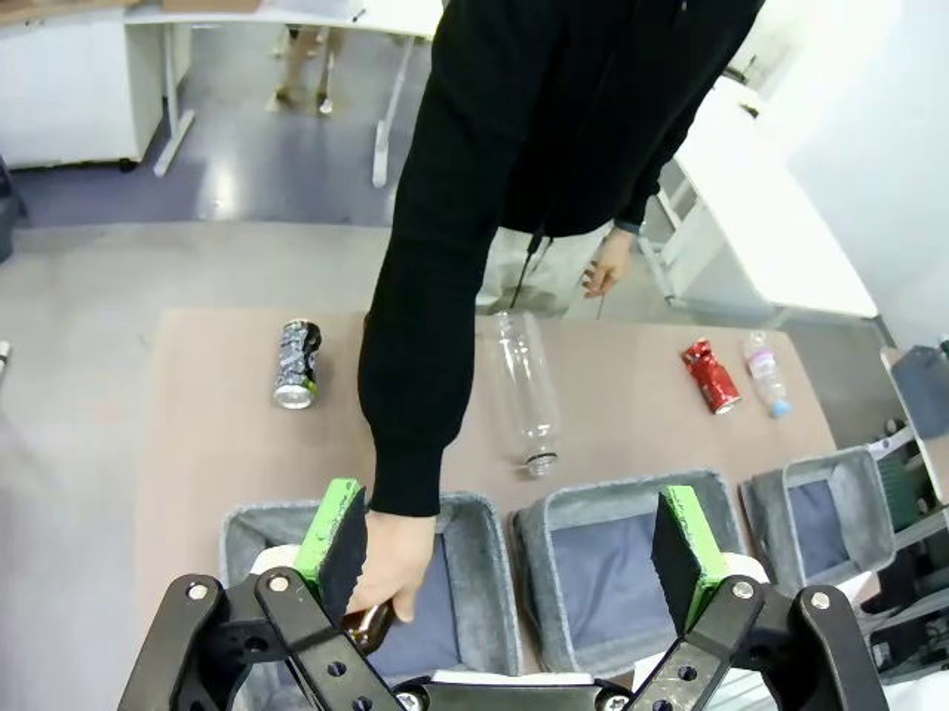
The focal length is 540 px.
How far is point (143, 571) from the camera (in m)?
0.50
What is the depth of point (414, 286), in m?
0.46
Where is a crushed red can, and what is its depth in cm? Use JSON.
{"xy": [716, 385], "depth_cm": 84.6}
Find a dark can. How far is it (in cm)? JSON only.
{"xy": [294, 385], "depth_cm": 63.2}
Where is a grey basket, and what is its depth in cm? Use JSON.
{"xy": [819, 514], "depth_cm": 79.9}
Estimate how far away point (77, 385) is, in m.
1.41
